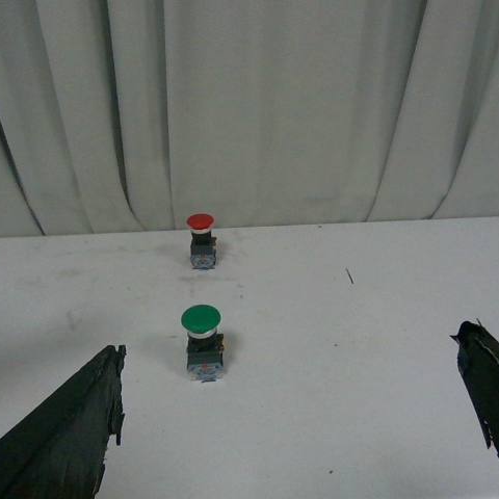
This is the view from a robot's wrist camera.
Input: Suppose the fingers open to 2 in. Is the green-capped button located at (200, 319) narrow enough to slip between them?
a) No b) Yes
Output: b
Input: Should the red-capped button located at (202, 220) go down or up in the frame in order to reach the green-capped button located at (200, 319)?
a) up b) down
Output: b
